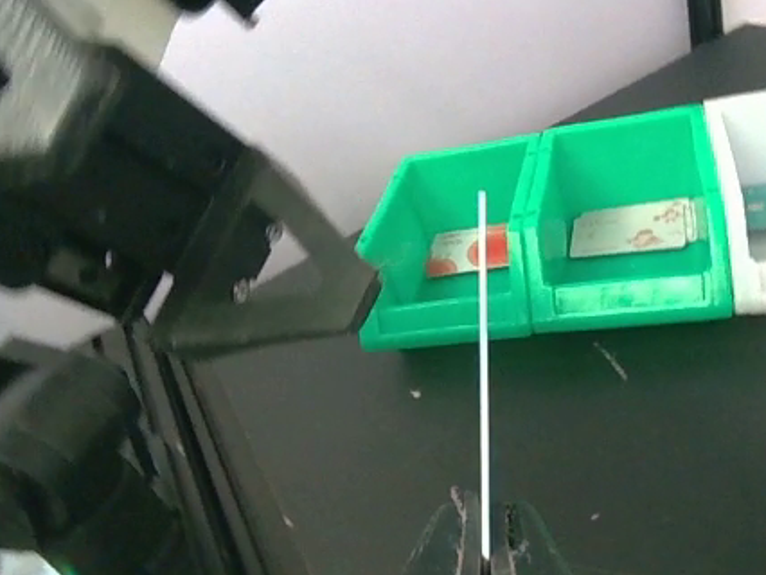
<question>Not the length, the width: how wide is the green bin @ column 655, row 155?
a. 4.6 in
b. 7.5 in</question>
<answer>a</answer>
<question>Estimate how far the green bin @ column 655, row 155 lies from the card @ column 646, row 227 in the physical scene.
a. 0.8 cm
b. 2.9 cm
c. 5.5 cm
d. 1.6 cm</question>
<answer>c</answer>
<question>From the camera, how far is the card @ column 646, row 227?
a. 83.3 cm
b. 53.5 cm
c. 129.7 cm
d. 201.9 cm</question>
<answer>b</answer>
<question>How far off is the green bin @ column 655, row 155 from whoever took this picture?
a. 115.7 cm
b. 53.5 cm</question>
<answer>b</answer>
